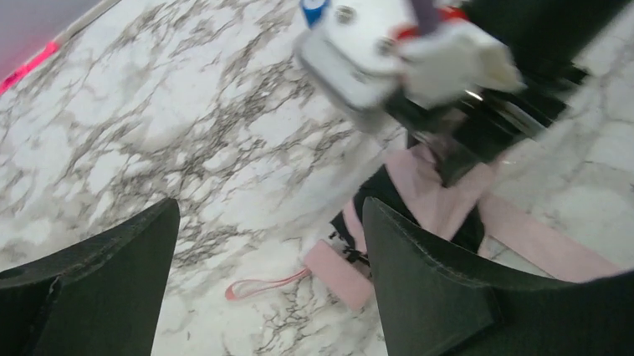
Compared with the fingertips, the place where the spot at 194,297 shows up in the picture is lower.
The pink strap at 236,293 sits 0.192 meters from the gripper's fingertips.
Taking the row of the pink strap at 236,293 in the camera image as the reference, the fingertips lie above it.
